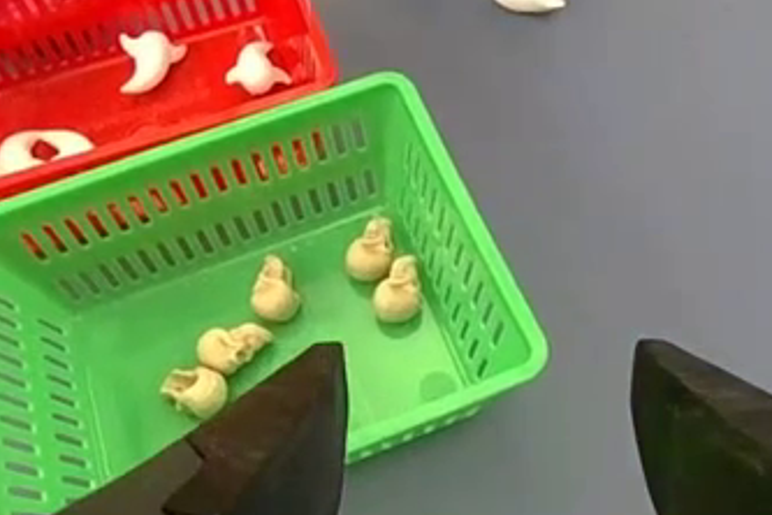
Mirror this picture across its vertical midline: is the green basket at pixel (100,265) now left or right of centre?

right

Does the part of the green basket at pixel (100,265) fall inside the left half of the frame?

yes

